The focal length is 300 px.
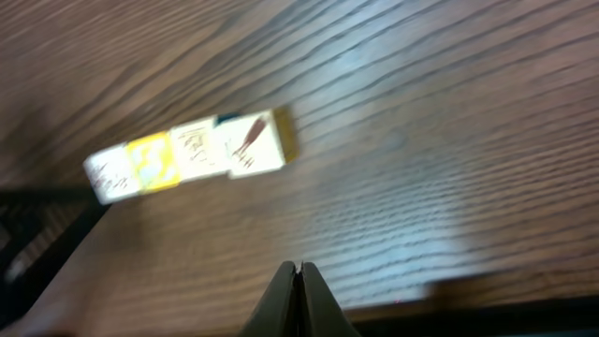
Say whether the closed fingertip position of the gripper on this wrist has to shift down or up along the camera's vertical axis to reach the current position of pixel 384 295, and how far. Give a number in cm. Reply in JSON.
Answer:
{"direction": "down", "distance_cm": 4.7}

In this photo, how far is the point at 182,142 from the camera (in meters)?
0.168

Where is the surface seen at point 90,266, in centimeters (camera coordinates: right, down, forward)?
(-17.2, 8.3, 25.1)

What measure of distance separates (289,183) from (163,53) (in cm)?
11.4

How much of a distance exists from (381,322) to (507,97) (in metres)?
0.152

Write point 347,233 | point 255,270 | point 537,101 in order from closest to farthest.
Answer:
1. point 537,101
2. point 347,233
3. point 255,270

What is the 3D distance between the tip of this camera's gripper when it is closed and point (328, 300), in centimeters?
2.9

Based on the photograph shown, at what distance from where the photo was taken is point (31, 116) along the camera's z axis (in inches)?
8.96

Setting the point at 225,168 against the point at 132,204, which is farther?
the point at 132,204

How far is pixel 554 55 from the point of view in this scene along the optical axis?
14.1 centimetres

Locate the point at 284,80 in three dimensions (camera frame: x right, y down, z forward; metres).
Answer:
(-0.007, -0.050, 0.175)

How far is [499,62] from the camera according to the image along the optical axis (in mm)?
147

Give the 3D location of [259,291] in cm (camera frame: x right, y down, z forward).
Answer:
(-2.6, 8.8, 21.5)

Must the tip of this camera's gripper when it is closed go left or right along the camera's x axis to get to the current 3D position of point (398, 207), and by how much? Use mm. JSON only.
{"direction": "right", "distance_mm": 59}

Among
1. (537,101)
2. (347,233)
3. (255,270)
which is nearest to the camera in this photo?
(537,101)

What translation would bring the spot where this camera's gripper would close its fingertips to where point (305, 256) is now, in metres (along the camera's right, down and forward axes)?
(0.006, 0.024, 0.104)

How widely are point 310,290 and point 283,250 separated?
5.23 inches

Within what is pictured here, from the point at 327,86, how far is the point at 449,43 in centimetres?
6.5

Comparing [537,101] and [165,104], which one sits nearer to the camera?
[537,101]

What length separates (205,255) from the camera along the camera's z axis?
219 mm

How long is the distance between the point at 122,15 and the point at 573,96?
25.3 centimetres

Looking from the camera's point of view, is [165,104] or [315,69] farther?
[165,104]

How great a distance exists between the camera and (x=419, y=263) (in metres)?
0.181

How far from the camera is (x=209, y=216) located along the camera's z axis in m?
0.210

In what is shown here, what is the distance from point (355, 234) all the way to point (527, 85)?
4.66 inches

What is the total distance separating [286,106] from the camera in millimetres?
178

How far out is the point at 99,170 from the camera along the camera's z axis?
186 mm
